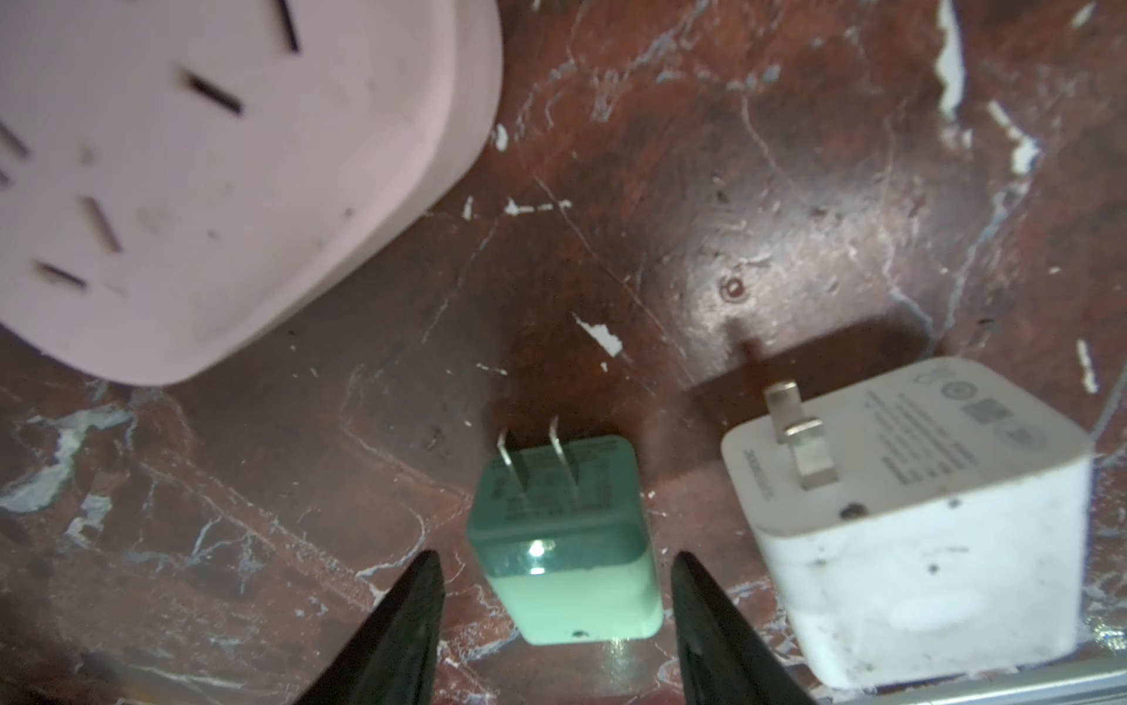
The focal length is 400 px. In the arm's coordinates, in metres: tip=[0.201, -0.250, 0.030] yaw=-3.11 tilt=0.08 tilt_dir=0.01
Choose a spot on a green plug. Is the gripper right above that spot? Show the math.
Green plug: pixel (564, 544)
Spot straight below the gripper: (558, 580)
Offset right in the image ≈ 0.001 m
Offset up in the image ≈ 0.014 m
Image right, in the arm's axes = (cos(yaw), sin(yaw)) = (cos(-3.11), sin(-3.11)) = (-1.000, -0.032)
Image up, in the arm's axes = (-sin(yaw), cos(yaw)) = (0.032, -1.000)
Move = offset right * image right + offset up * image up = 0.001 * (-1.000, -0.032) + 0.014 * (0.032, -1.000) = (-0.001, -0.014) m
Goal = tip + move = (0.201, -0.250) + (-0.001, -0.014) = (0.200, -0.264) m
Distance to move = sqrt((-0.001)^2 + (-0.014)^2) = 0.014 m
Lined up (within 0.02 m)? 0.014 < 0.02, so yes
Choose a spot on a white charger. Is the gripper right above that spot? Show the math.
White charger: pixel (908, 518)
Spot straight below the gripper: (558, 580)
Offset right in the image ≈ 0.063 m
Offset up in the image ≈ 0.032 m
Image right, in the arm's axes = (cos(yaw), sin(yaw)) = (cos(-3.11), sin(-3.11)) = (-1.000, -0.032)
Image up, in the arm's axes = (-sin(yaw), cos(yaw)) = (0.032, -1.000)
Move = offset right * image right + offset up * image up = 0.063 * (-1.000, -0.032) + 0.032 * (0.032, -1.000) = (-0.062, -0.034) m
Goal = tip + move = (0.201, -0.250) + (-0.062, -0.034) = (0.139, -0.284) m
Distance to move = sqrt((-0.062)^2 + (-0.034)^2) = 0.071 m
Lined up (within 0.02 m)? 0.071 >= 0.02, so no
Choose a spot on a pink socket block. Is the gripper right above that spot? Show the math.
Pink socket block: pixel (212, 171)
Spot straight below the gripper: (558, 580)
Offset right in the image ≈ -0.045 m
Offset up in the image ≈ 0.084 m
Image right, in the arm's axes = (cos(yaw), sin(yaw)) = (cos(-3.11), sin(-3.11)) = (-1.000, -0.032)
Image up, in the arm's axes = (-sin(yaw), cos(yaw)) = (0.032, -1.000)
Move = offset right * image right + offset up * image up = -0.045 * (-1.000, -0.032) + 0.084 * (0.032, -1.000) = (0.048, -0.083) m
Goal = tip + move = (0.201, -0.250) + (0.048, -0.083) = (0.249, -0.333) m
Distance to move = sqrt(0.048^2 + (-0.083)^2) = 0.096 m
Lined up (within 0.02 m)? 0.096 >= 0.02, so no
